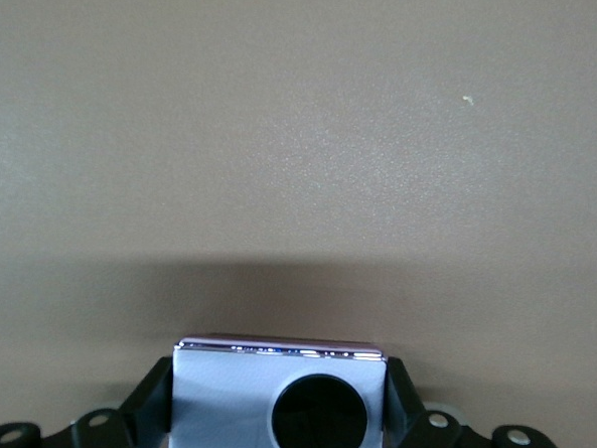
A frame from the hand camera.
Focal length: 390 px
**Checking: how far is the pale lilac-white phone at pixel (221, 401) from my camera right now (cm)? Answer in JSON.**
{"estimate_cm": 13.1}

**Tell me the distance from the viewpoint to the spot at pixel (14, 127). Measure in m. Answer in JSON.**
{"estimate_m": 0.151}

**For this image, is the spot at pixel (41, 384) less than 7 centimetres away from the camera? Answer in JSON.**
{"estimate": false}

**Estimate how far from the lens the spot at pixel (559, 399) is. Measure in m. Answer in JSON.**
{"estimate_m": 0.142}

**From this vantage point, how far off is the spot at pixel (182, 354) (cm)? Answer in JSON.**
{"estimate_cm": 13.2}

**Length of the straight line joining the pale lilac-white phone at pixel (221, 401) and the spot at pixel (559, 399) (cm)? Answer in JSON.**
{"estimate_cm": 12.3}

